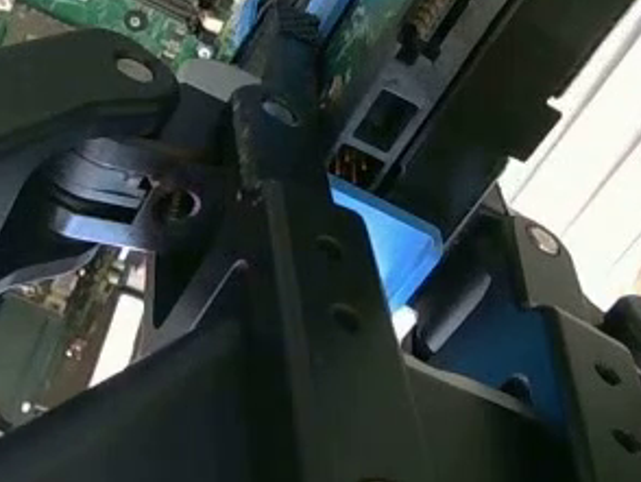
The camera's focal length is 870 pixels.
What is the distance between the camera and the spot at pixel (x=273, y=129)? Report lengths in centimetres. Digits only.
11.6
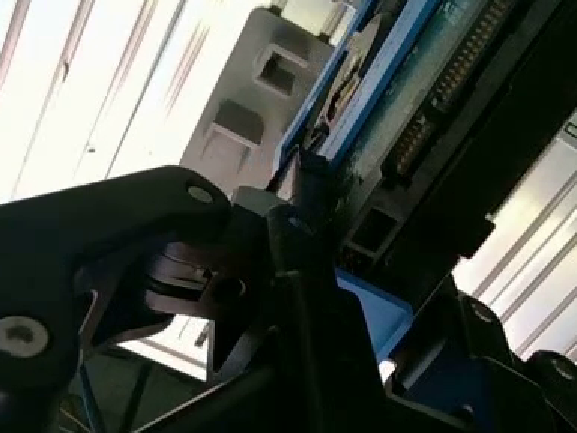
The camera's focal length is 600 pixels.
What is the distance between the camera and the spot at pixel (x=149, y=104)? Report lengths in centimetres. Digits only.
47.5
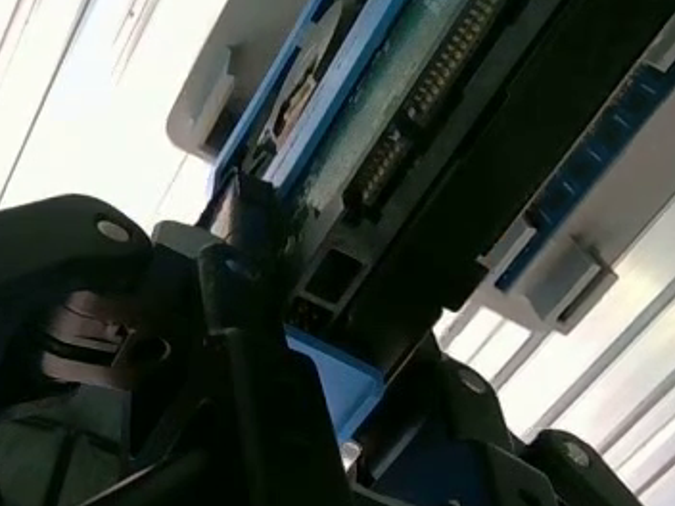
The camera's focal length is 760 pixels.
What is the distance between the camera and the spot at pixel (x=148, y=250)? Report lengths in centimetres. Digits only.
11.2
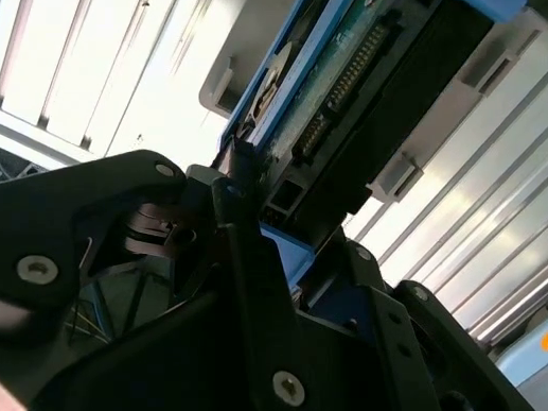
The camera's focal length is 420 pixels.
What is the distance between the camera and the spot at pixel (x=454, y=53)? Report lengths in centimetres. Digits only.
10.6
